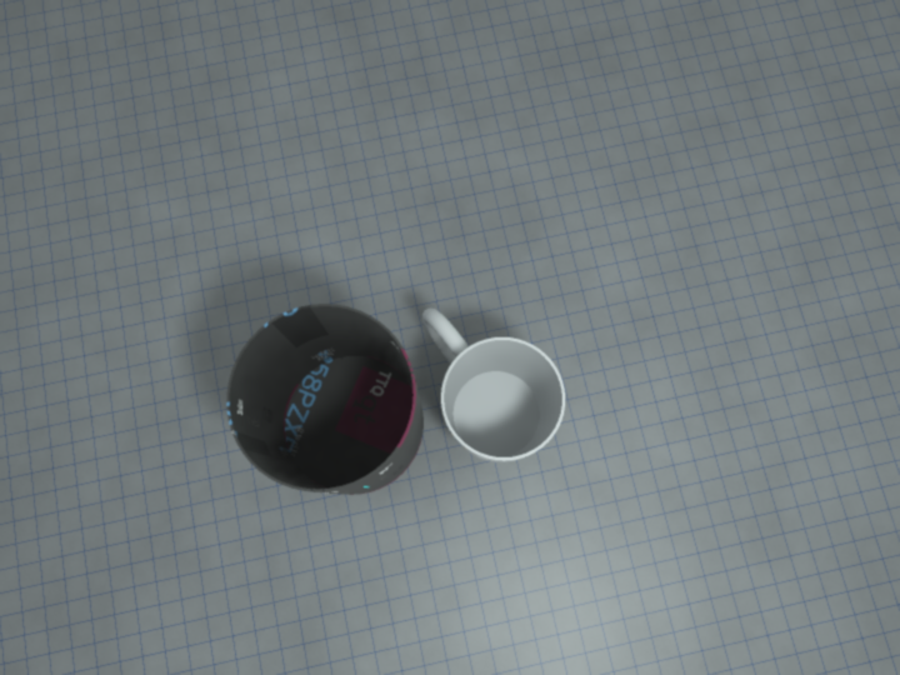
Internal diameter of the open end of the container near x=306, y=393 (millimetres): 93
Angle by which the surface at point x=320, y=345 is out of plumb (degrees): 1
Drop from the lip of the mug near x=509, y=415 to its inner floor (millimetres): 74
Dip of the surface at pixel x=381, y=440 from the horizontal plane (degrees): 0
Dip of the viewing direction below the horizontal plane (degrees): 77
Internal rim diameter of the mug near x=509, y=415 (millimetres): 68
